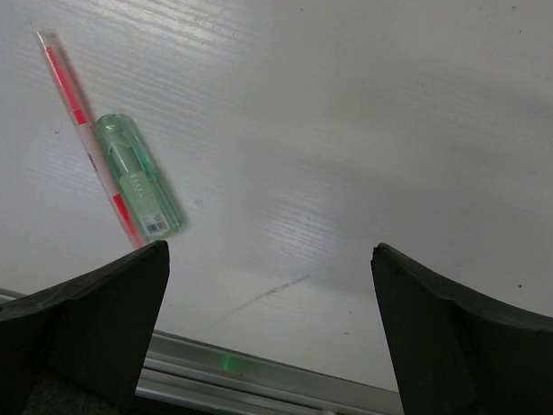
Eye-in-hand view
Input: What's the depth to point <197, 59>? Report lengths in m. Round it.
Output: Somewhere near 0.20 meters.
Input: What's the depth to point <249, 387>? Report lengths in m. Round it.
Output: Somewhere near 0.31 meters.
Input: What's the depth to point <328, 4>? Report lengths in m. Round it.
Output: Somewhere near 0.19 meters.
